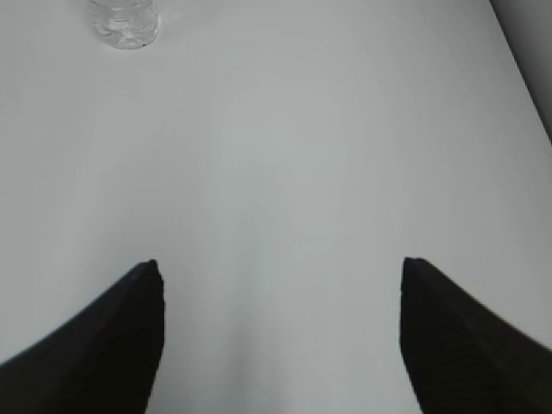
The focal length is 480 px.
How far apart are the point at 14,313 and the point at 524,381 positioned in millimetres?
336

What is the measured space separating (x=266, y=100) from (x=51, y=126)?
0.633 ft

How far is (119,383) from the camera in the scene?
94 mm

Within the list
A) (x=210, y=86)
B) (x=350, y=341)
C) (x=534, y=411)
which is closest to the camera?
(x=534, y=411)

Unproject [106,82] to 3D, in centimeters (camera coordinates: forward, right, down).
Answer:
(45.1, -15.9, -11.8)

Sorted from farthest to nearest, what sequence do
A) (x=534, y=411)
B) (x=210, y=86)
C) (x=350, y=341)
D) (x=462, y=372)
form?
(x=210, y=86) → (x=350, y=341) → (x=462, y=372) → (x=534, y=411)

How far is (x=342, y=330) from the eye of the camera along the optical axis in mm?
346

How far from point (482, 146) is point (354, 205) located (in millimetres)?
154

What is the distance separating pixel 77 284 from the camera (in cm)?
34.4

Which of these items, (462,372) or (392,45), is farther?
(392,45)

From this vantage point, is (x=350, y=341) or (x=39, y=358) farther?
(x=350, y=341)

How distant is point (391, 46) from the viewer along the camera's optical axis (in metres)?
0.529

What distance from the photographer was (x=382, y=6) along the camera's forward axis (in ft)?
1.866

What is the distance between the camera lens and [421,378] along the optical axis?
0.106 meters

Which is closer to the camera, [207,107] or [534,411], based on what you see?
[534,411]

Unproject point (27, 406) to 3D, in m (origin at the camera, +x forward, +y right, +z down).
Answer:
(0.066, -0.033, 0.027)

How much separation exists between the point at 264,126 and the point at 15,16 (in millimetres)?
284

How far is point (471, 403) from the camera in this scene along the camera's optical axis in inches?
3.17

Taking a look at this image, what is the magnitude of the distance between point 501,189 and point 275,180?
20.7 cm

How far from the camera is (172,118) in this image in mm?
436

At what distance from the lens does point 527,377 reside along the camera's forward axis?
2.75 inches

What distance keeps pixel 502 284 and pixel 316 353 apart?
6.44 inches

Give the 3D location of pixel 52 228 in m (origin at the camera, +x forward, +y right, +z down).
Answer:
(0.363, -0.167, 0.016)
